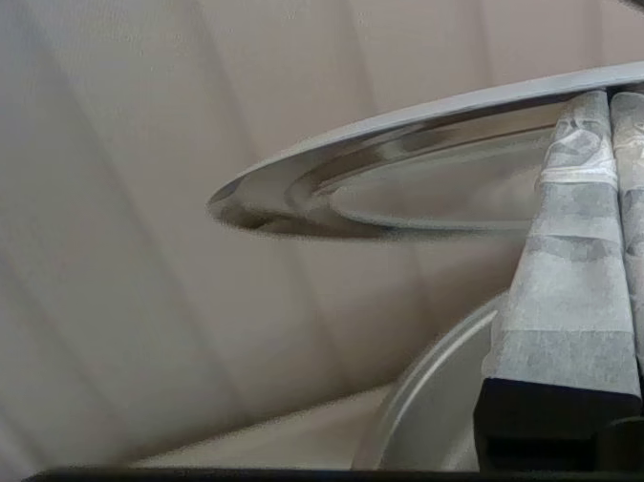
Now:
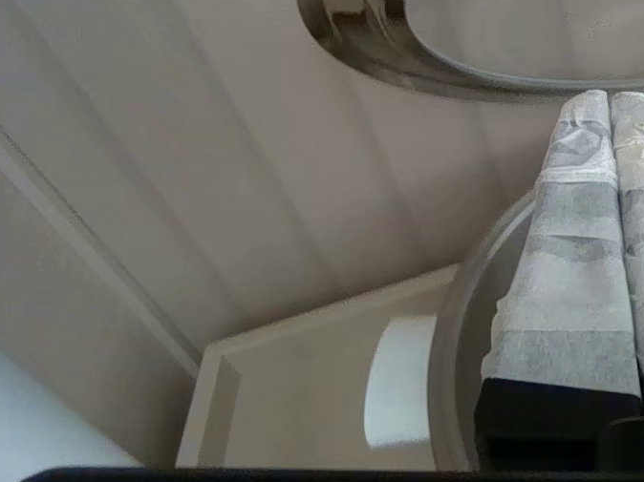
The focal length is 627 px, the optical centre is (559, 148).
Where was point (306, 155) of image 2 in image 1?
[221, 273]
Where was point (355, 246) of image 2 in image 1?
[268, 368]
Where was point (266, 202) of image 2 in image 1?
[171, 321]
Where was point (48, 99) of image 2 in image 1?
out of view
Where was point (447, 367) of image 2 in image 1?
out of view
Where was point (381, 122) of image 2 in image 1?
[307, 241]
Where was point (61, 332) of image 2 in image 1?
out of view
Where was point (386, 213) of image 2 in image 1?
[305, 333]
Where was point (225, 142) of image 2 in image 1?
[131, 259]
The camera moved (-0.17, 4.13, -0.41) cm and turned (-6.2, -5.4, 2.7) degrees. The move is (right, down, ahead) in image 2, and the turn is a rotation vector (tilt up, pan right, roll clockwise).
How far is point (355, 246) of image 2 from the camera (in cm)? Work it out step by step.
Same point in image 1: (268, 368)
Lens distortion: small
Corrected for the turn = (268, 368) rotated by (6.2, 5.4, -2.7) degrees = (353, 299)
Parallax in y = 299 − 246 = 53 px
Pixels from centre = 299 − 148 = 151 px
Depth = (focal length × move down − pixels from centre × move ahead) ÷ parallax = (627 × 4.13 − 151 × (-0.41)) ÷ 53 = (2589.51 − (-61.91)) ÷ 53 = 2651.42 ÷ 53 = 50.0 cm
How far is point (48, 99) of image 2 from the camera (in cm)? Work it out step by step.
Same point in image 1: out of view, so can't triangulate
Depth by eye ≈ 37.7 cm
